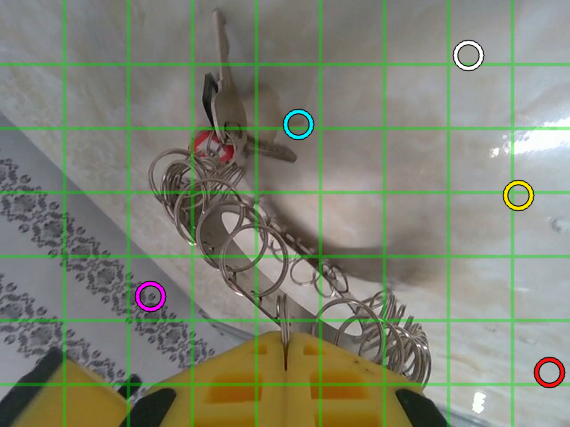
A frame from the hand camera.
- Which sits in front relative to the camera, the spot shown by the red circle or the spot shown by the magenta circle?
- the spot shown by the red circle
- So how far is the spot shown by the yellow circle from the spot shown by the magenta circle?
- 67.7 cm
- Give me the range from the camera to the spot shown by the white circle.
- 9.7 cm
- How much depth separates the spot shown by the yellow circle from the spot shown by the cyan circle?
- 4.0 cm
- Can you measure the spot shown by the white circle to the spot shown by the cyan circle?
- 7.6 cm
